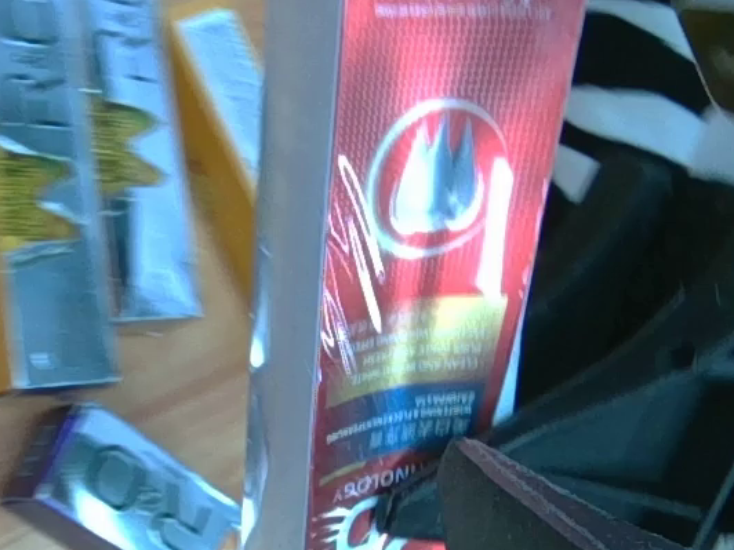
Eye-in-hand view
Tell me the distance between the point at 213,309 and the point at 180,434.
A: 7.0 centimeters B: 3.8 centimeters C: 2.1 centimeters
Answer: A
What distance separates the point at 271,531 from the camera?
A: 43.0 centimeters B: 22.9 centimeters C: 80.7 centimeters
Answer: B
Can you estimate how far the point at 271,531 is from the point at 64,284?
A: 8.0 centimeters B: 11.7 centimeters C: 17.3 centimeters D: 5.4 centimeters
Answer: C
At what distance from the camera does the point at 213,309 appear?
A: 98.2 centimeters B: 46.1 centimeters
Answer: B
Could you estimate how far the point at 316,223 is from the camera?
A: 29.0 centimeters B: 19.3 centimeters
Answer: B
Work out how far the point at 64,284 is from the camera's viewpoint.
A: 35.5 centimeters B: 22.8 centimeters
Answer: A
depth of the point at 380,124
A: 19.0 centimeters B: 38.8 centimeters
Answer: A
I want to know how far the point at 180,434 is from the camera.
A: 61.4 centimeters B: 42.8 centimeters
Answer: B
